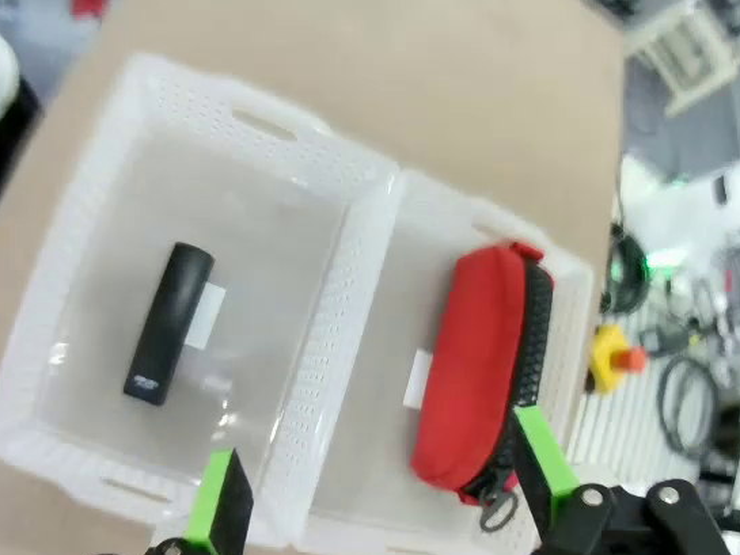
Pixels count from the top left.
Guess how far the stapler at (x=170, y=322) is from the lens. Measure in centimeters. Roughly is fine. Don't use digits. Thirty-two centimetres
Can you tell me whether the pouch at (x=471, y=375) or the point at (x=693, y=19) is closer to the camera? The pouch at (x=471, y=375)
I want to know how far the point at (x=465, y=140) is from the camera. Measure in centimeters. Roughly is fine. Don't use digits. Forty-nine centimetres
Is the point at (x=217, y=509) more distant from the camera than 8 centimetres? Yes
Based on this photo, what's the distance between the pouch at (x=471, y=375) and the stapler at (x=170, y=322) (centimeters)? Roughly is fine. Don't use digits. Twenty-three centimetres
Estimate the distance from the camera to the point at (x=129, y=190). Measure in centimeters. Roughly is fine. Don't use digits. Thirty-five centimetres
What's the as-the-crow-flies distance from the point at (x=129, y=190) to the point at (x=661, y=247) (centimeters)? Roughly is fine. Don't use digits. Seventy-four centimetres
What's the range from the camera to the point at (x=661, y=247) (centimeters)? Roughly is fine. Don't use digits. Seventy centimetres
